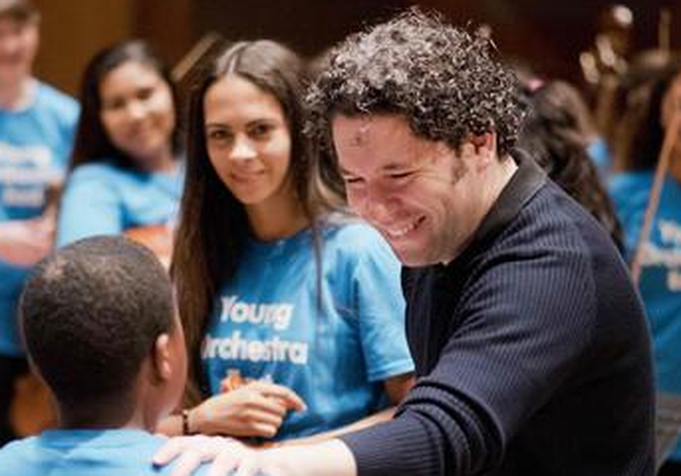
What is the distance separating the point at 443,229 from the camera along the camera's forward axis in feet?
15.5

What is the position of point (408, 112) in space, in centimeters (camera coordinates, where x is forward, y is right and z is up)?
(469, 8, 15)

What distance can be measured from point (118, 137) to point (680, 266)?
148 centimetres

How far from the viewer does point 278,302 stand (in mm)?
6361

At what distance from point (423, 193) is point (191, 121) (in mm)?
1977

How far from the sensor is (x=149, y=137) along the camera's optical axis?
10.4 meters

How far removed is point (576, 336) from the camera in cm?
451

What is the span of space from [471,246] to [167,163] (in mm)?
5862

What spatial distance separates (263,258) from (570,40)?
39.1 feet

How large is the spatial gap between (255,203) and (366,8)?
11763 mm

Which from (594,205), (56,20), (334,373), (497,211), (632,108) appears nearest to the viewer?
(497,211)

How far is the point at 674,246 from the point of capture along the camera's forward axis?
10.5 m

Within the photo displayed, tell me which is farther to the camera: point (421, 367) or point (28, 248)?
point (28, 248)

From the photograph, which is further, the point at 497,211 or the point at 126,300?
the point at 497,211

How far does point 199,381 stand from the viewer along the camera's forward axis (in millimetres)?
6516

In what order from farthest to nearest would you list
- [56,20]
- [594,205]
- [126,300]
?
1. [56,20]
2. [594,205]
3. [126,300]

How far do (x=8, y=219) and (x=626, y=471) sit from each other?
7.38 meters

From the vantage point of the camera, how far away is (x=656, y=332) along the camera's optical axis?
10.4m

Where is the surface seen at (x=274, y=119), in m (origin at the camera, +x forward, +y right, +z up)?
(6.48, -0.11, 0.19)

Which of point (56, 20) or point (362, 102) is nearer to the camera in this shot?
point (362, 102)

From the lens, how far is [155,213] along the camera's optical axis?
10204mm

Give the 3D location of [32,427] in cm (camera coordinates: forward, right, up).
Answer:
(1121, -86, -53)

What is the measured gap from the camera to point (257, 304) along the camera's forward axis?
6.40 metres
